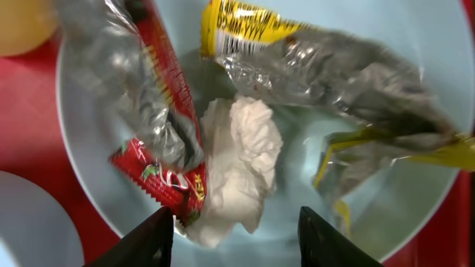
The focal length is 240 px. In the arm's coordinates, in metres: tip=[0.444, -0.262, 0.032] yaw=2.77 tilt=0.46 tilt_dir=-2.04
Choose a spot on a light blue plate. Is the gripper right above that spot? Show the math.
Light blue plate: pixel (421, 26)
Where the gripper would land: (235, 219)
Gap right in the image ≈ 0.087 m
Gap up in the image ≈ 0.087 m
Image right, in the arm's axes = (cos(yaw), sin(yaw)) = (cos(2.77), sin(2.77)) = (-0.932, 0.363)
Image up, in the arm's axes = (-sin(yaw), cos(yaw)) = (-0.363, -0.932)
Move = gap right × image right + gap up × image up = 0.087 × (-0.932, 0.363) + 0.087 × (-0.363, -0.932) = (-0.113, -0.050) m
Goal = tip + move = (0.444, -0.262) + (-0.113, -0.050) = (0.331, -0.312) m
Length of the move = √((-0.113)² + (-0.050)²) = 0.124 m
Lined up (within 0.02 m)? 0.124 ≥ 0.02, so no
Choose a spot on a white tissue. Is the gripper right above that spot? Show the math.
White tissue: pixel (243, 138)
Where the gripper would land: (235, 219)
Gap right in the image ≈ 0.001 m
Gap up in the image ≈ 0.033 m
Image right, in the arm's axes = (cos(yaw), sin(yaw)) = (cos(2.77), sin(2.77)) = (-0.932, 0.363)
Image up, in the arm's axes = (-sin(yaw), cos(yaw)) = (-0.363, -0.932)
Move = gap right × image right + gap up × image up = 0.001 × (-0.932, 0.363) + 0.033 × (-0.363, -0.932) = (-0.013, -0.030) m
Goal = tip + move = (0.444, -0.262) + (-0.013, -0.030) = (0.431, -0.292) m
Length of the move = √((-0.013)² + (-0.030)²) = 0.033 m
Lined up (within 0.02 m)? 0.033 ≥ 0.02, so no
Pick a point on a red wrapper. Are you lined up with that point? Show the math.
Red wrapper: pixel (177, 189)
Where the gripper would land: (235, 219)
Gap right in the image ≈ -0.023 m
Gap up in the image ≈ 0.012 m
Image right, in the arm's axes = (cos(yaw), sin(yaw)) = (cos(2.77), sin(2.77)) = (-0.932, 0.363)
Image up, in the arm's axes = (-sin(yaw), cos(yaw)) = (-0.363, -0.932)
Move = gap right × image right + gap up × image up = -0.023 × (-0.932, 0.363) + 0.012 × (-0.363, -0.932) = (0.017, -0.020) m
Goal = tip + move = (0.444, -0.262) + (0.017, -0.020) = (0.461, -0.282) m
Length of the move = √(0.017² + (-0.020)²) = 0.026 m
Lined up (within 0.02 m)? 0.026 ≥ 0.02, so no
